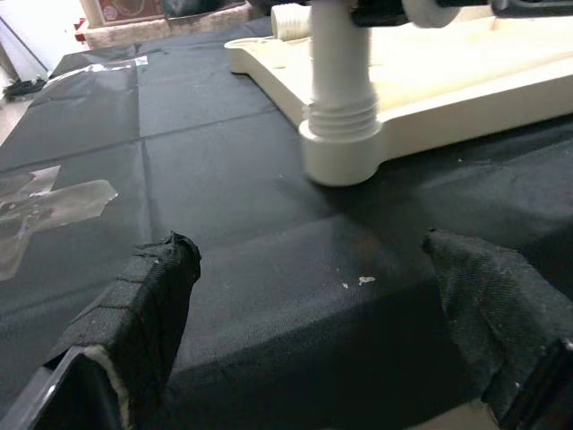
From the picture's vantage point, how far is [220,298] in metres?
0.18

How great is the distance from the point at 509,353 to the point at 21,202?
0.33 m

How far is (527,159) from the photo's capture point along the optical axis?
0.25m

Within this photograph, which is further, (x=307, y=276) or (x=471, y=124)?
(x=471, y=124)

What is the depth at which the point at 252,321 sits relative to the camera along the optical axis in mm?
169

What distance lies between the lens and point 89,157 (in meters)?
0.34

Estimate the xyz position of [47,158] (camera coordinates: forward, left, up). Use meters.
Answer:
(0.346, 0.230, 0.055)

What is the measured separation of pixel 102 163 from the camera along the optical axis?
0.32 m

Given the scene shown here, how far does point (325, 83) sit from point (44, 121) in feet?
1.26

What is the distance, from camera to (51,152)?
35.5cm

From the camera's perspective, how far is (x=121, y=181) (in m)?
0.29

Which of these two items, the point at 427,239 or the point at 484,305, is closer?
the point at 484,305

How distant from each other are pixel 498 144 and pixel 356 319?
0.620 ft

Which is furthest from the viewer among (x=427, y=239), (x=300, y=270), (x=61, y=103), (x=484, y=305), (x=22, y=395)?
(x=61, y=103)

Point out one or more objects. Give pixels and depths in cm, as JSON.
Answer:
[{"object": "socket", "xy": [341, 152], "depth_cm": 22.5}]

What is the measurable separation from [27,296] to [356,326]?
0.573 ft

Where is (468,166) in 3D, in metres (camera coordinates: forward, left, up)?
(0.252, -0.123, 0.035)

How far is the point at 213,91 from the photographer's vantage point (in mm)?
448
